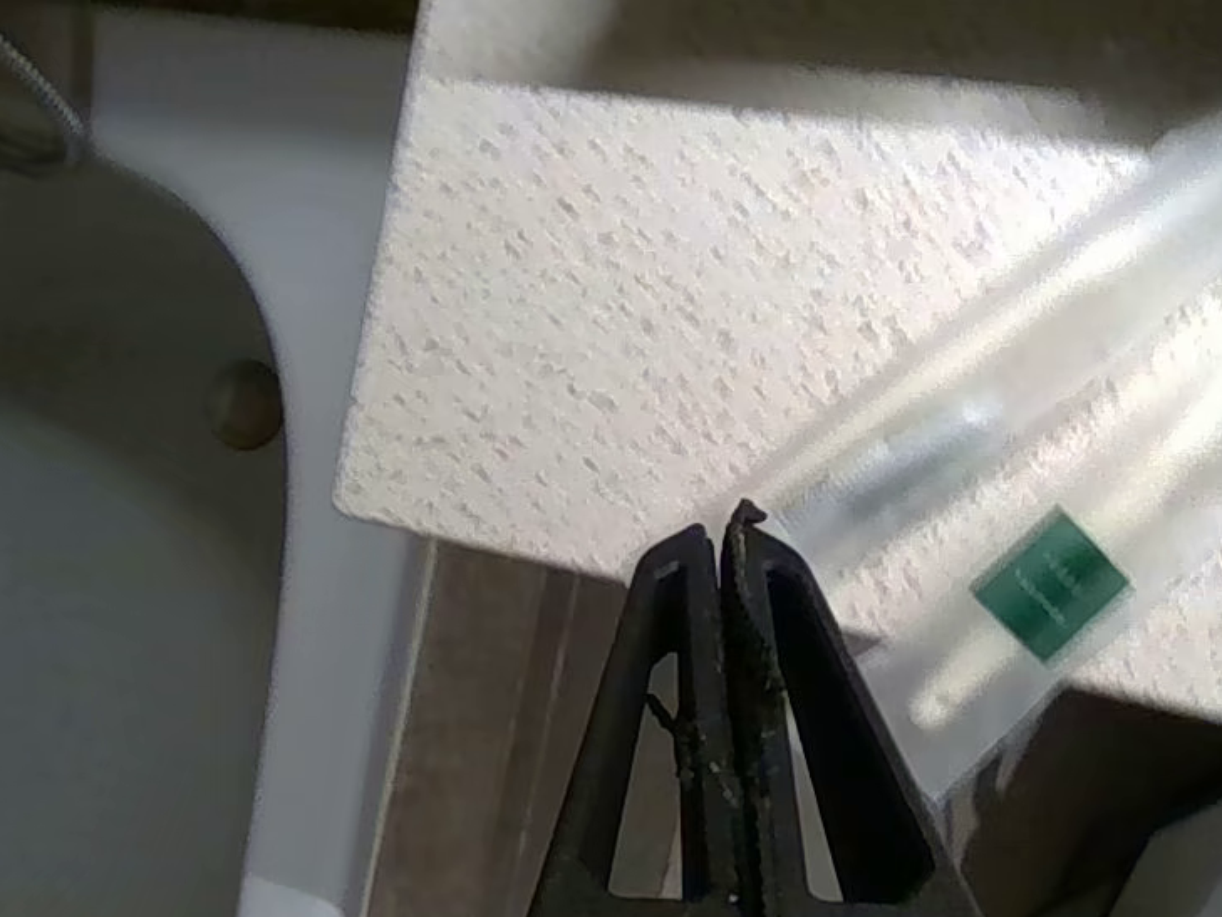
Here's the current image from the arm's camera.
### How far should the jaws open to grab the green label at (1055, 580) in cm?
2.8 centimeters

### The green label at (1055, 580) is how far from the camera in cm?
25.6 centimeters

